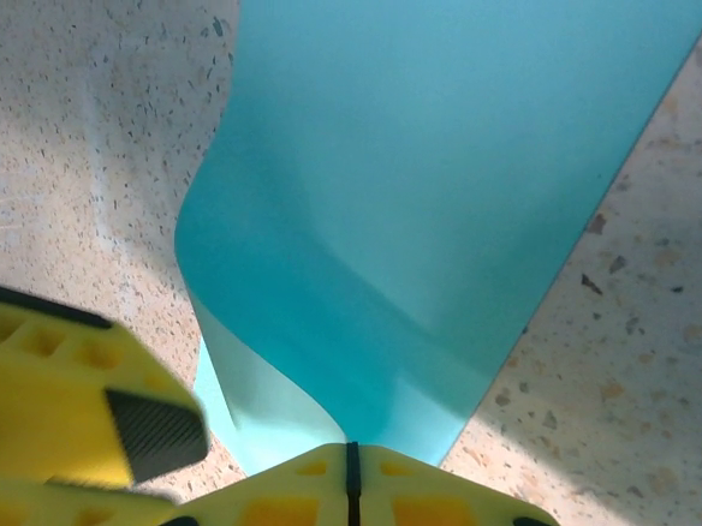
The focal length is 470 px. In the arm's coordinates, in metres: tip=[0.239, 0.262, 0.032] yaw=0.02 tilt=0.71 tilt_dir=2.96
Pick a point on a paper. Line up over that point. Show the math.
Paper: pixel (441, 180)
Spot straight below the gripper: (423, 411)
Offset right in the picture ≈ 0.002 m
Offset up in the picture ≈ 0.054 m
Picture right, in the arm's axes = (cos(yaw), sin(yaw)) = (cos(0.02), sin(0.02)) = (1.000, 0.020)
Picture up, in the arm's axes = (-sin(yaw), cos(yaw)) = (-0.020, 1.000)
Move = offset right × picture right + offset up × picture up = 0.002 × (1.000, 0.020) + 0.054 × (-0.020, 1.000) = (0.001, 0.054) m
Target = tip + move = (0.239, 0.262) + (0.001, 0.054) = (0.240, 0.316) m
Length of the move = √(0.001² + 0.054²) = 0.054 m
Lined up already (within 0.02 m)? 0.054 ≥ 0.02, so no
